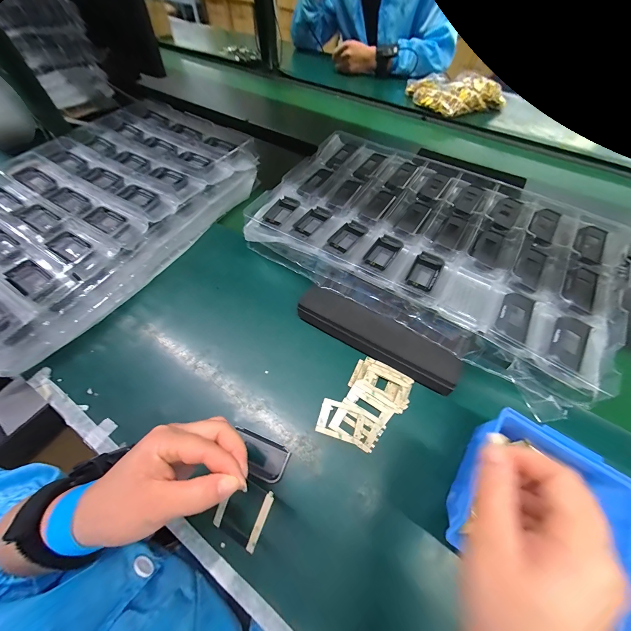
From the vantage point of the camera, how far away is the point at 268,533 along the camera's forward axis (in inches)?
11.12

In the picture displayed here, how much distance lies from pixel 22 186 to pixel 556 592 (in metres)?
0.736

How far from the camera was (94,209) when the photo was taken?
0.408 meters

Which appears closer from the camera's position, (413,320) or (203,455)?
(203,455)

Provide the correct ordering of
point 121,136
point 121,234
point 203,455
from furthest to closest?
point 121,136, point 121,234, point 203,455

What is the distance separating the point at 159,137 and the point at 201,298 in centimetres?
33.9

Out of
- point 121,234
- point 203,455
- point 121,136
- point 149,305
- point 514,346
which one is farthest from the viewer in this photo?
point 121,136

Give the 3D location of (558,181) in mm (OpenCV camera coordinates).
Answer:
(663, -365, 736)

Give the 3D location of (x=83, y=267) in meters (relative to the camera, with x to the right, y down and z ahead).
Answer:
(-0.313, -0.064, 0.363)

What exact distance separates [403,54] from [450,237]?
2.950 feet

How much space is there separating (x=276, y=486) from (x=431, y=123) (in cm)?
95.0

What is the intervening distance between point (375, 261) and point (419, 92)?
28.70 inches

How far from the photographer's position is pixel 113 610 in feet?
0.667

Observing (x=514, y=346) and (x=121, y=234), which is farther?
(x=121, y=234)

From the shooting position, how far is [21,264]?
352 mm

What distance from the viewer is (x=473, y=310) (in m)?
0.335

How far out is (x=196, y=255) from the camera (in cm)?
46.8

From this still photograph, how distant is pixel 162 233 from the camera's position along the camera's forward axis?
42.9cm

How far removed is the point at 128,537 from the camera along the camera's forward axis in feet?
0.594

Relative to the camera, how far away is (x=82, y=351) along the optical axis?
381 millimetres

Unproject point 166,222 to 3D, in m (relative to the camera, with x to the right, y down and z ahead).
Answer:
(-0.237, -0.148, 0.428)

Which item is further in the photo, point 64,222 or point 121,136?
point 121,136

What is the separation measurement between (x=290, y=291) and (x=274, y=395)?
0.158 meters
